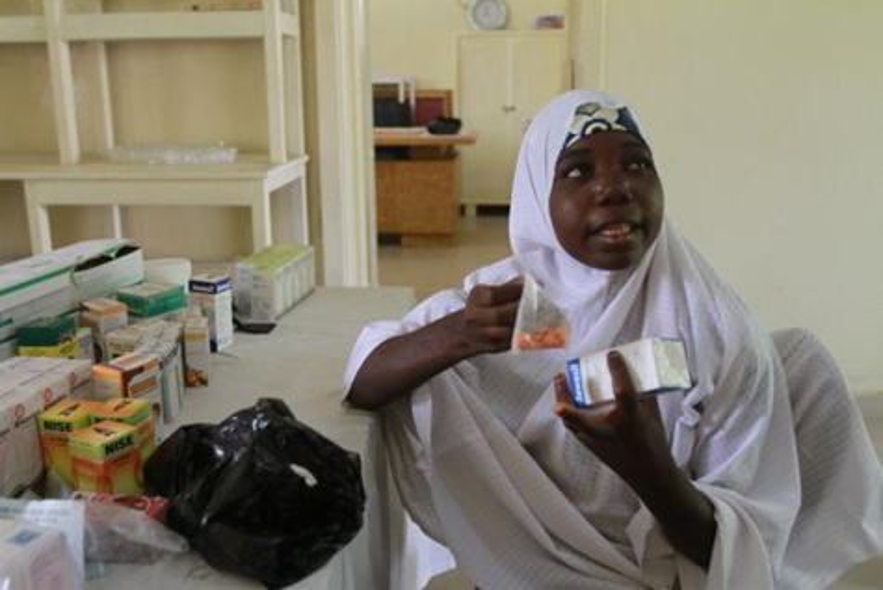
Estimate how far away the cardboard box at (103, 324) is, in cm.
123.5
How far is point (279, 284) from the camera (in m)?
1.649
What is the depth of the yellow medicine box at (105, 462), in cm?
86.8
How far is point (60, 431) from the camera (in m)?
0.893
